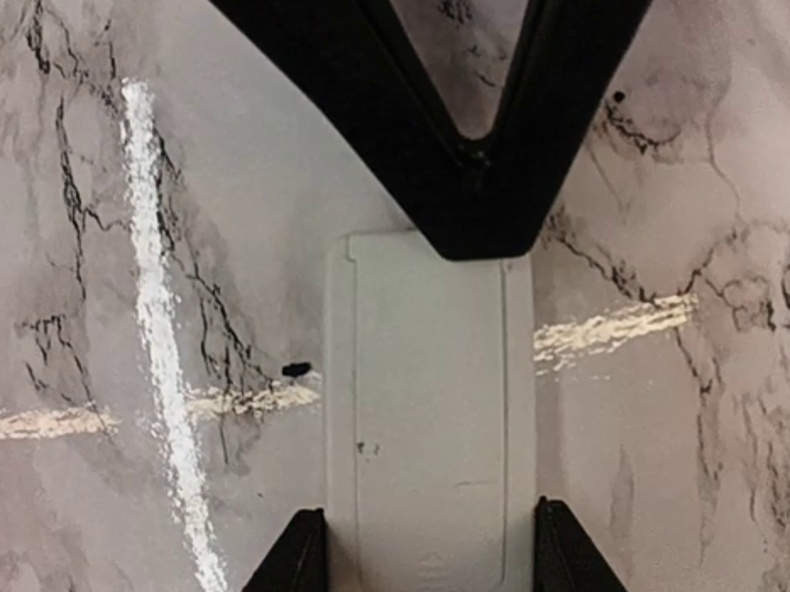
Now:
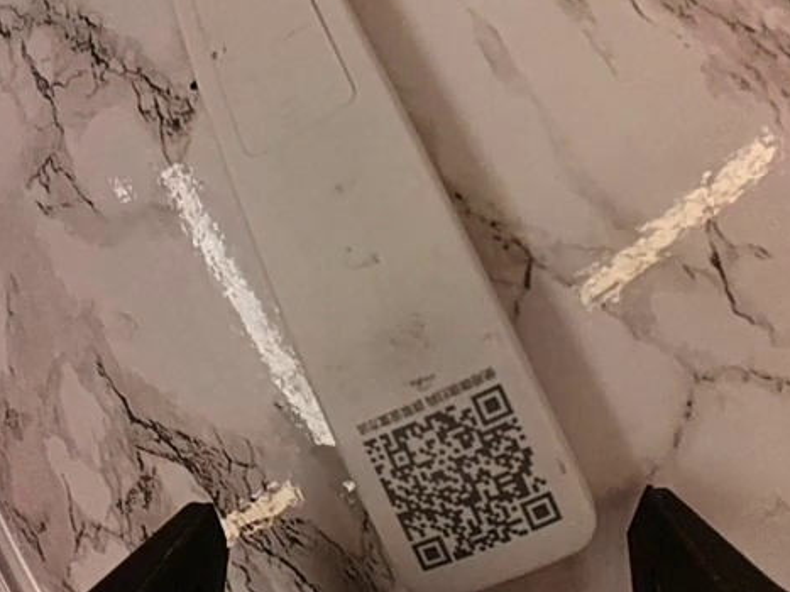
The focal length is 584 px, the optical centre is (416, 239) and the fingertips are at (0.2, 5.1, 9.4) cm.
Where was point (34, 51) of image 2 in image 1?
[74, 132]
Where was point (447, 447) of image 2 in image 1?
out of view
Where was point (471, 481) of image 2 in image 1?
out of view
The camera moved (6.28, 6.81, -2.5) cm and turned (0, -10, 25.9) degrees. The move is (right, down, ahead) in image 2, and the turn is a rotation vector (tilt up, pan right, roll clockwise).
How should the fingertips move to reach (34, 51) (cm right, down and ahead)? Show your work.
Same point in image 1: (74, 132)
Lens distortion: too large to triangulate
Estimated depth ≈ 15.4 cm
Right of the camera ≈ -12.3 cm
Down from the camera ≈ -6.1 cm
From the fingertips = (right, down, depth) − fingertips = (-12.3, -6.1, 15.4) − (0.2, 5.1, 9.4) = (-12.5, -11.2, 6.0) cm
If I closed now, would that point be between the fingertips? no
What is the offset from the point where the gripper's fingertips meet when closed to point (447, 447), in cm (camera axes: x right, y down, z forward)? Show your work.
Same point in image 1: out of view, so can't triangulate
Estimated depth ≈ 9.0 cm
Right of the camera = (x − centre x) × depth / focal length = (447 − 416) × 9.0 / 584 = 0.5 cm
Down from the camera = (y − centre y) × depth / focal length = (447 − 239) × 9.0 / 584 = 3.2 cm
From the fingertips = (right, down, depth) − fingertips = (0.5, 3.2, 9.0) − (0.2, 5.1, 9.4) = (0.3, -1.9, -0.4) cm
If I closed now, would that point be between the fingertips? maybe
